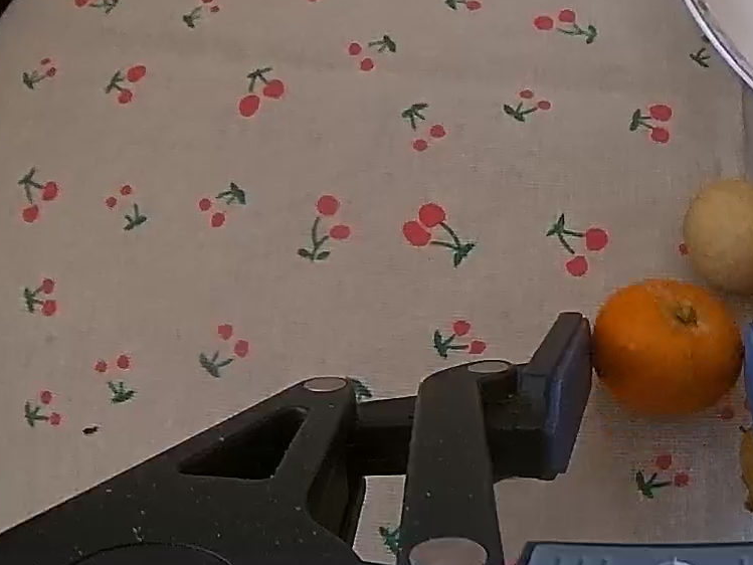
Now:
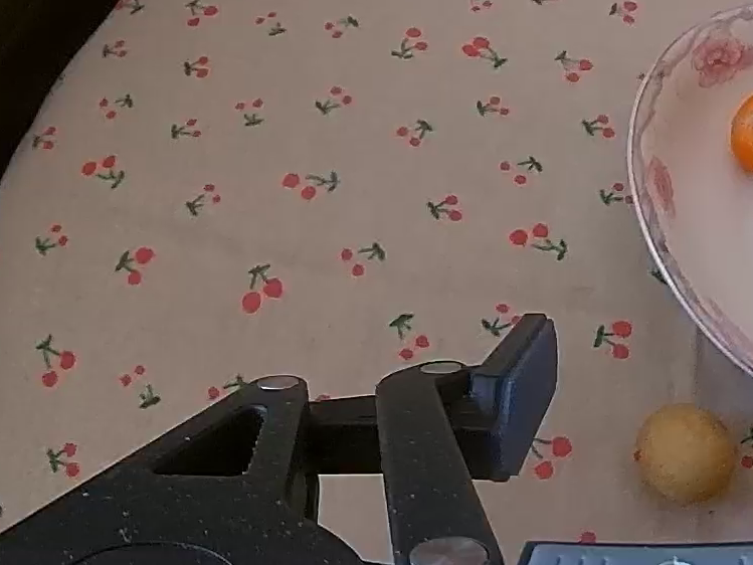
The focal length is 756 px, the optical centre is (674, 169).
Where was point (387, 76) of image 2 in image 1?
out of view
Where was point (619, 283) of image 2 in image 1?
[655, 62]
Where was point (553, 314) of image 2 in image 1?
[583, 97]
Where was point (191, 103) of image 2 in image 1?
out of view
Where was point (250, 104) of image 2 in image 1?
out of view
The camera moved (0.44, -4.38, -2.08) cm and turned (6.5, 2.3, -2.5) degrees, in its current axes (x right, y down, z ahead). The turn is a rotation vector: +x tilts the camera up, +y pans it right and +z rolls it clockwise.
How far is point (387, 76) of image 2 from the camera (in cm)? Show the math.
Match in image 1: out of view, so can't triangulate
Depth ≈ 27.3 cm
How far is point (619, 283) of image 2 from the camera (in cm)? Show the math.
Match in image 1: (655, 62)
Lens distortion: small
With the camera's turn undone = (655, 62) rotated by (-6.5, -2.3, 2.5) degrees = (628, 147)
Parallax in y = 147 - 283 = -136 px
Pixels from centre = 147 - 169 = -22 px
Depth = (focal length · move down - pixels from centre · move ahead) / parallax = (756 · (-4.38) - (-22) · (-2.08)) / (-136) = (-3311.28 - 45.76) / (-136) = -3357.04 / (-136) = 24.7 cm
